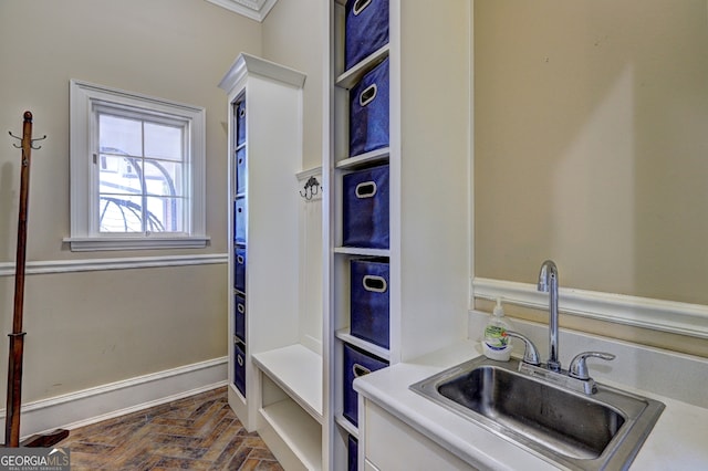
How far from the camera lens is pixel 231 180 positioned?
2369 millimetres

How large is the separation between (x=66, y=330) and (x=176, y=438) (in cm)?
105

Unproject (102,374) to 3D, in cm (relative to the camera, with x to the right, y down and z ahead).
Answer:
(-179, 99, 228)

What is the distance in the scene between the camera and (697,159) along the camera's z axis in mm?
850

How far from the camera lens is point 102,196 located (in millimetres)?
2314

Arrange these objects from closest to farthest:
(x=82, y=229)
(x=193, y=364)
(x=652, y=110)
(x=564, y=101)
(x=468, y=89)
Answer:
(x=652, y=110)
(x=564, y=101)
(x=468, y=89)
(x=82, y=229)
(x=193, y=364)

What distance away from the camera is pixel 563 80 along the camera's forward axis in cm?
109

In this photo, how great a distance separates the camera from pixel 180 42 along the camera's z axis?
8.42 feet

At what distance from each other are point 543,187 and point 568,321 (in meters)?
0.47

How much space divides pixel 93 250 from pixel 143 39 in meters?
1.62

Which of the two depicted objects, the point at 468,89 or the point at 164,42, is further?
the point at 164,42

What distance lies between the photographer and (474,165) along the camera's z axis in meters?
1.34

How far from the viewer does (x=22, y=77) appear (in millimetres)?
2014

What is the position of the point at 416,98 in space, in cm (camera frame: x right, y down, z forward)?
(22, -48, 112)

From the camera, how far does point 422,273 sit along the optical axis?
45.4 inches

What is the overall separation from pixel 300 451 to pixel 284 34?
2902mm

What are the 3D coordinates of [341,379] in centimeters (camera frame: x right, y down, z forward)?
(-5, 62, 137)

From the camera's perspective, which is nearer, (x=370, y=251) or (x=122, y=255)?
(x=370, y=251)

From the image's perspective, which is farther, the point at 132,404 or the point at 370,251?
the point at 132,404

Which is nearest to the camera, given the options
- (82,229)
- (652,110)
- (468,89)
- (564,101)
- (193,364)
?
(652,110)

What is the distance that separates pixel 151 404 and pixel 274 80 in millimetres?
2545

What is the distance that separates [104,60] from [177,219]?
1.22 metres

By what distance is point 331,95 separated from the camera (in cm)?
135
